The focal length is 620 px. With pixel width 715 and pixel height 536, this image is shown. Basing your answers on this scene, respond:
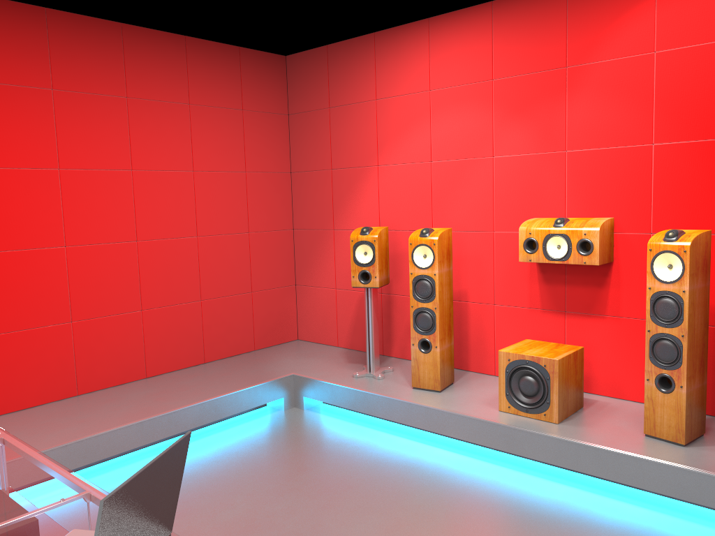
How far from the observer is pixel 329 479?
3.33 meters

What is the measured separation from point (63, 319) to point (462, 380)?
2.68m

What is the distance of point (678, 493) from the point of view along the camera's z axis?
2807mm

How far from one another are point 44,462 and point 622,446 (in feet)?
8.35

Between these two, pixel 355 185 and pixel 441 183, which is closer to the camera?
pixel 441 183

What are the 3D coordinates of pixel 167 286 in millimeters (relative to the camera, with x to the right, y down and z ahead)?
(-1413, 137, 4598)

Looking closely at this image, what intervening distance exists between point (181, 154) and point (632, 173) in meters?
3.10

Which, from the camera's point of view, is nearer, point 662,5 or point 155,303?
point 662,5

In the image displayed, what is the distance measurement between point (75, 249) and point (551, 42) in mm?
3308

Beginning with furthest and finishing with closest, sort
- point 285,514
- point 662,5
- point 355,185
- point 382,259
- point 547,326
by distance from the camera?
point 355,185
point 382,259
point 547,326
point 662,5
point 285,514

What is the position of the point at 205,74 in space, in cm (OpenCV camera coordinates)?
(-117, -149, 475)

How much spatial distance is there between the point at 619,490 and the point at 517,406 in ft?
2.16

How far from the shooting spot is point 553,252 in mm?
3684

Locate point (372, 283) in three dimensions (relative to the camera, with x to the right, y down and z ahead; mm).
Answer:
(103, 108, 4247)

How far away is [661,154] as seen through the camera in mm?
3437

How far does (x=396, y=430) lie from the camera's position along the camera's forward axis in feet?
13.1

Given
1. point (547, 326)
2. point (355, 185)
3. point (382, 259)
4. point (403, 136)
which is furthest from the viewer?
point (355, 185)

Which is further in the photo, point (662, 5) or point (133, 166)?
point (133, 166)

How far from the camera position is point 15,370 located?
3.84 meters

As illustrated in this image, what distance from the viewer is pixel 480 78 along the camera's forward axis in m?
4.13

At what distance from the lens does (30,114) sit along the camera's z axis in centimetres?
383

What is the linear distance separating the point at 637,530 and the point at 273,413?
249 centimetres

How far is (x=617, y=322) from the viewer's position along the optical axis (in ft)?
12.1
